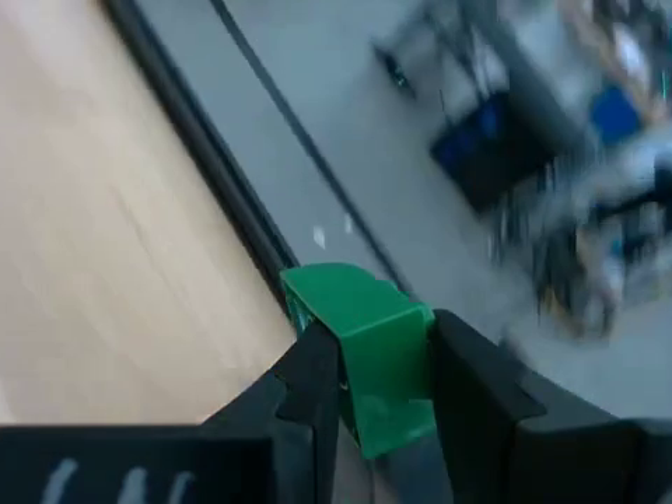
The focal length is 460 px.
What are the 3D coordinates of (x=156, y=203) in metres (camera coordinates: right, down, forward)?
(-0.112, -0.030, 0.280)

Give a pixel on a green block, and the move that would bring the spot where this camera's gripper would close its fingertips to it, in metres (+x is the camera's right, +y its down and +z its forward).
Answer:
(359, 336), offset (-0.005, -0.003, -0.020)

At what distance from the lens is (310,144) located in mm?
1815

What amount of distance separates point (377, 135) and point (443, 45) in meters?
0.707

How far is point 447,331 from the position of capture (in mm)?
92

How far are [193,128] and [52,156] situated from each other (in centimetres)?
8.8

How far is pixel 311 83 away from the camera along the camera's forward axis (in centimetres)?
197.5

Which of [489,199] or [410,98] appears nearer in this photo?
[489,199]

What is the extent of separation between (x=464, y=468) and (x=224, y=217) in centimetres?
25.5

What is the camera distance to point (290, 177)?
1650 mm

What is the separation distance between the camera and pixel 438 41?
2.367 m

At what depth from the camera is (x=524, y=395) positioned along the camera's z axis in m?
0.065

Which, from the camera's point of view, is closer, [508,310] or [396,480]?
[396,480]

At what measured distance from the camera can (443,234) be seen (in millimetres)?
2020

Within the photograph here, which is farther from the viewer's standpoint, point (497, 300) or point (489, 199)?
point (489, 199)

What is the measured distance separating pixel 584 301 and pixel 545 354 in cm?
39.9

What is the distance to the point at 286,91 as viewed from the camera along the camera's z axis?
1.837 metres

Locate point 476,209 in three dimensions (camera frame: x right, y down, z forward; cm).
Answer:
(72.7, -22.0, 234.0)
